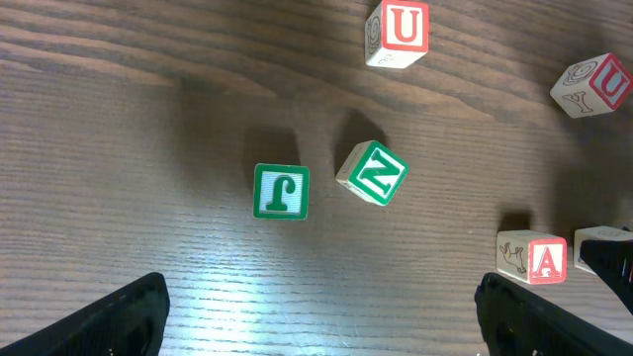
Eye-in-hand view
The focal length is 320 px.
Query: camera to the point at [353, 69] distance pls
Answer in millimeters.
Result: Approximately 215 millimeters
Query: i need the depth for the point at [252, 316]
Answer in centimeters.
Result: Approximately 20.6 centimeters
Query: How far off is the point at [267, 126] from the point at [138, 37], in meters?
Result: Approximately 0.091 meters
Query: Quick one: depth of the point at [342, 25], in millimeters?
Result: Approximately 213 millimeters
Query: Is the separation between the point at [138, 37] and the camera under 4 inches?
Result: No
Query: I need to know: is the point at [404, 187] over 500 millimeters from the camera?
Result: No
